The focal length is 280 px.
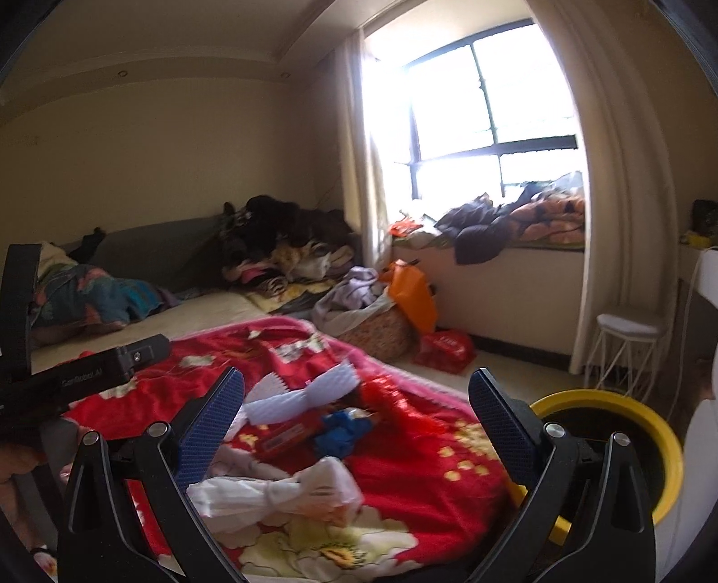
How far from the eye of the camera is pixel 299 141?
2.549m

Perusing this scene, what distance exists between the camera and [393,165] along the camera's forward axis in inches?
93.73

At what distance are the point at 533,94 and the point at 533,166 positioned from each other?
2.105 ft

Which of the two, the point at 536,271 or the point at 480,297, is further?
the point at 480,297

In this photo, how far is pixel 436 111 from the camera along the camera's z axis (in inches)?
86.23

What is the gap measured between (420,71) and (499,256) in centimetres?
223.1

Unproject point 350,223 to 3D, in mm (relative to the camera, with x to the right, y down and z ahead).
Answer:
(-65, -520, 2068)

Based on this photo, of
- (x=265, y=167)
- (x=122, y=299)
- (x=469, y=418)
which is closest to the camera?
(x=469, y=418)

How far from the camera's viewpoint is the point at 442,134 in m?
2.205

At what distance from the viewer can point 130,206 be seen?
1694 mm

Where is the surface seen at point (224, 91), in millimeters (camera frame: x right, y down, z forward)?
(-1331, -1986, 1971)

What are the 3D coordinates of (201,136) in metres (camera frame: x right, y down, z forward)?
(-1.452, -1.443, 1.971)

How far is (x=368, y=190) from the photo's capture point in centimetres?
188.5

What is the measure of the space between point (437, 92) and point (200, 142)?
2303 millimetres

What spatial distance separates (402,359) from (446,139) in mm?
1976

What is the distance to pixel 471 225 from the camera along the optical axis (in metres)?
1.522

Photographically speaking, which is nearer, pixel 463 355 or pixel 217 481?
pixel 217 481

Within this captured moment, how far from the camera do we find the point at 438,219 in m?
1.949

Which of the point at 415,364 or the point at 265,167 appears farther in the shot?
the point at 265,167

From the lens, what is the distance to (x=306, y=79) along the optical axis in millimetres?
2355

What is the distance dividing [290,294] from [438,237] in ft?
3.413

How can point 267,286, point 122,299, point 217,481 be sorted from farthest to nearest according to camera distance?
point 267,286, point 122,299, point 217,481

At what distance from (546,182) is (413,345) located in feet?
4.271
